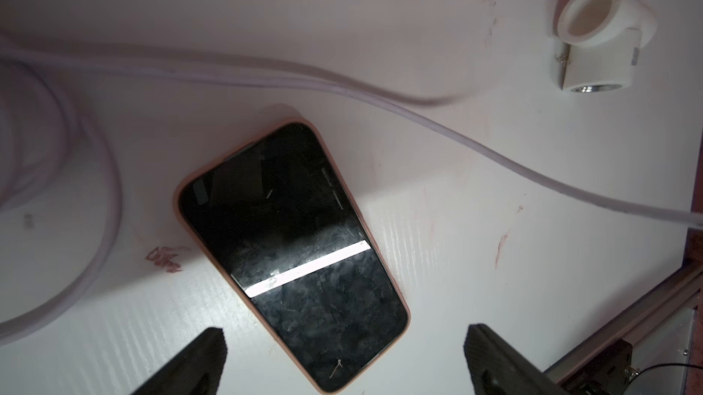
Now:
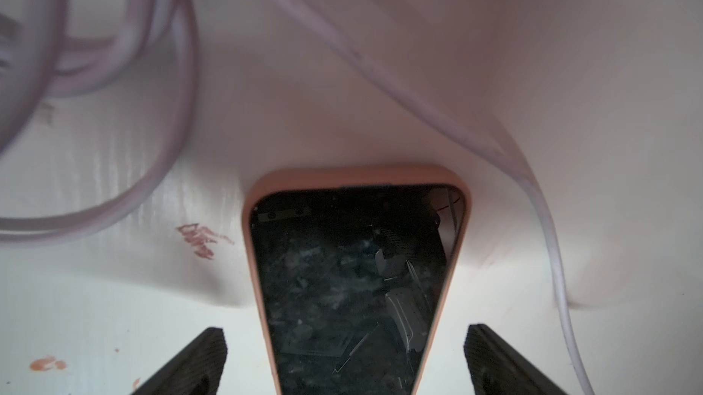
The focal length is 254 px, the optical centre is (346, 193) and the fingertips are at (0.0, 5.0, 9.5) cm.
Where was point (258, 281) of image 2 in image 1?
[223, 270]
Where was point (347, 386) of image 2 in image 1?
[343, 321]
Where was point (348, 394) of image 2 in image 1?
[349, 328]
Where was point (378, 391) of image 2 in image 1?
[372, 313]
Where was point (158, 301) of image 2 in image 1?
[160, 328]
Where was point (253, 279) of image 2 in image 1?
[219, 269]
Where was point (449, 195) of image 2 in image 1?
[299, 129]
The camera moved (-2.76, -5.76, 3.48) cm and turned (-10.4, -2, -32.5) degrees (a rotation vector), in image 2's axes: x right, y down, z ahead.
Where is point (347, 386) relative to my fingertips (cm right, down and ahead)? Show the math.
In image 1: (343, 321)
Lens distortion: small
Corrected for the turn = (343, 321) rotated by (10.4, 2, 32.5) degrees = (300, 252)
Shift in y = 252 − 386 = -134 px
Pixels from centre = 252 − 193 = 59 px
Depth = (focal length × move down − pixels from centre × move ahead) / shift = (254 × (-5.76) − 59 × 3.48) / (-134) = (-1463.04 − 205.32) / (-134) = -1668.36 / (-134) = 12.5 cm
Right of the camera ≈ 0.1 cm
Down from the camera ≈ 8.9 cm
From the fingertips = (right, down, depth) − fingertips = (0.1, 8.9, 12.5) − (0.0, 5.0, 9.5) = (0.1, 3.9, 3.0) cm
If I closed now, would that point be between the fingertips? no
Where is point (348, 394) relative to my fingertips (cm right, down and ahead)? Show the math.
In image 1: (349, 328)
Lens distortion: small
Corrected for the turn = (349, 328) rotated by (10.4, 2, 32.5) degrees = (301, 260)
Shift in y = 260 − 394 = -134 px
Pixels from centre = 260 − 193 = 67 px
Depth = (focal length × move down − pixels from centre × move ahead) / shift = (254 × (-5.76) − 67 × 3.48) / (-134) = (-1463.04 − 233.16) / (-134) = -1696.2 / (-134) = 12.7 cm
Right of the camera ≈ 0.1 cm
Down from the camera ≈ 9.4 cm
From the fingertips = (right, down, depth) − fingertips = (0.1, 9.4, 12.7) − (0.0, 5.0, 9.5) = (0.1, 4.4, 3.2) cm
If I closed now, would that point be between the fingertips? no
